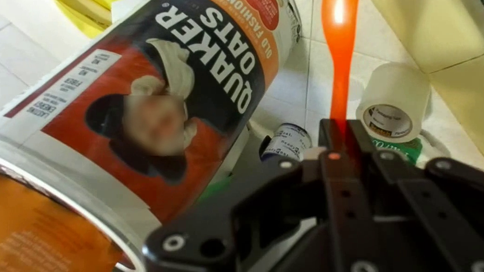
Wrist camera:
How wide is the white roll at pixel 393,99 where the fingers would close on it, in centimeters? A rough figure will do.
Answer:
About 5cm
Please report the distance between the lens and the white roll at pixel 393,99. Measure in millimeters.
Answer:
About 290mm
